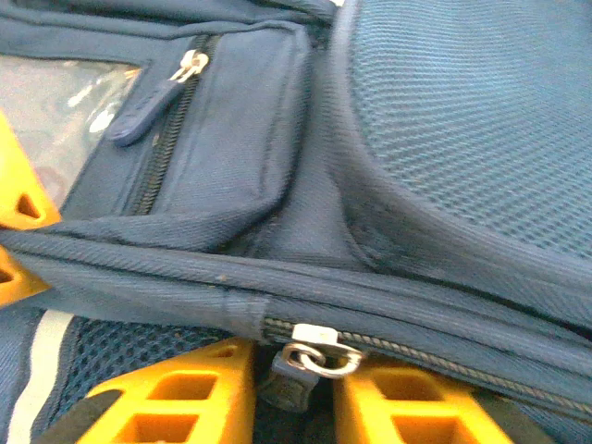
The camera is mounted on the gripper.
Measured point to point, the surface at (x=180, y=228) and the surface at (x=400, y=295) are 2.2 inches apart.
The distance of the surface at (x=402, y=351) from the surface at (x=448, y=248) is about 0.8 inches.
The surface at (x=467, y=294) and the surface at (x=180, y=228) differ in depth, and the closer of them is the surface at (x=467, y=294).
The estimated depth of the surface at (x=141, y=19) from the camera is 6.8 inches.
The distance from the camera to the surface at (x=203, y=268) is 2.9 inches.
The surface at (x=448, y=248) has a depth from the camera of 2.7 inches.
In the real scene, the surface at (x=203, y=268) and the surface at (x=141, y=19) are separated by 6.2 inches, point to point.
